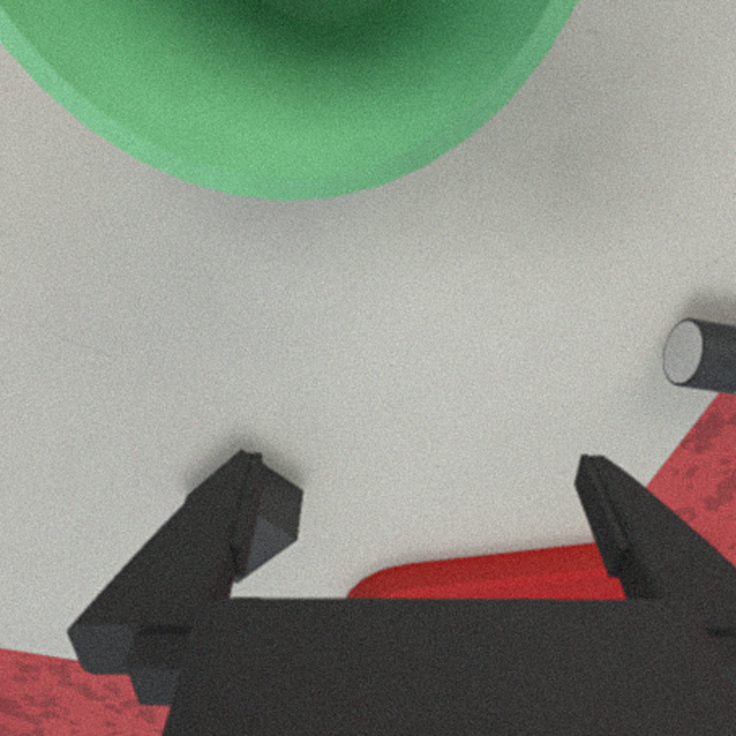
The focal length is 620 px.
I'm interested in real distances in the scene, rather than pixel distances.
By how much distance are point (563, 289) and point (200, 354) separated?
11.6cm

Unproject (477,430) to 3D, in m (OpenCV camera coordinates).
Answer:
(0.039, 0.022, 0.219)

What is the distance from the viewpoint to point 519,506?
24.1 centimetres

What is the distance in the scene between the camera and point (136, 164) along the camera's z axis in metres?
0.17

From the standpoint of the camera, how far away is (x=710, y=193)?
0.17 meters

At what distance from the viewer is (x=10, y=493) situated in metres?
0.24

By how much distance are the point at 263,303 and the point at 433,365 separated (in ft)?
0.19

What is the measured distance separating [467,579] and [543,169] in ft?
0.53

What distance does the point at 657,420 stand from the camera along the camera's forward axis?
0.709 feet

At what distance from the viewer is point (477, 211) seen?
17.4cm

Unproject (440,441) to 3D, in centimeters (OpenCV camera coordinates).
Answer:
(2.6, 2.6, 22.2)

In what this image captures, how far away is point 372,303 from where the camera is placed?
0.19 metres

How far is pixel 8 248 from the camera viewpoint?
0.18 meters

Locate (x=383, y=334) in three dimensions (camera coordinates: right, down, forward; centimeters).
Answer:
(0.5, -1.0, 19.7)

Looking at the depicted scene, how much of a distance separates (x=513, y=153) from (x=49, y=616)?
0.27 meters

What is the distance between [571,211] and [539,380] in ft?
0.19

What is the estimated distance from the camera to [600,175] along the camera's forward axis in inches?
6.62
